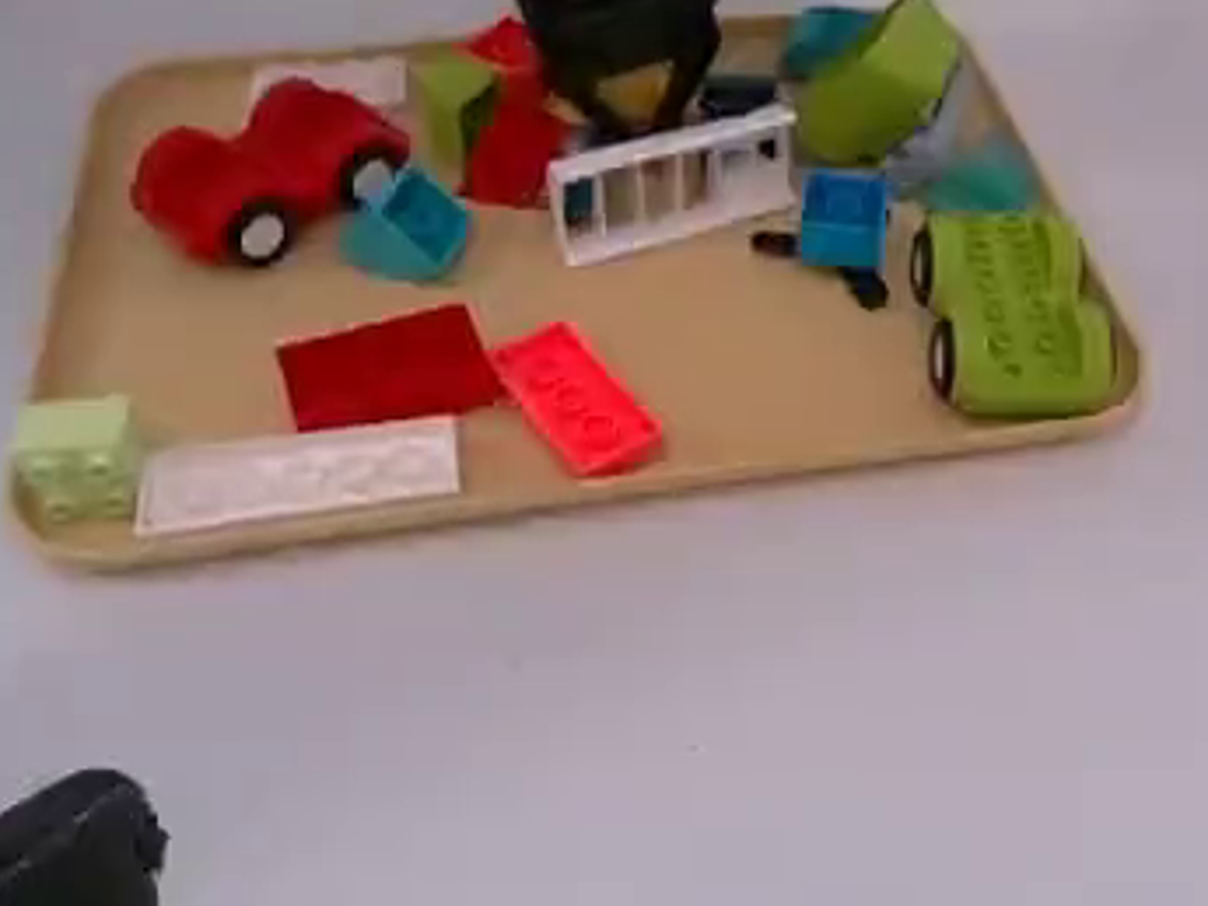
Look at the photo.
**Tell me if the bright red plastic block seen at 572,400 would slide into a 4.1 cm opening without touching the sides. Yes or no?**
yes

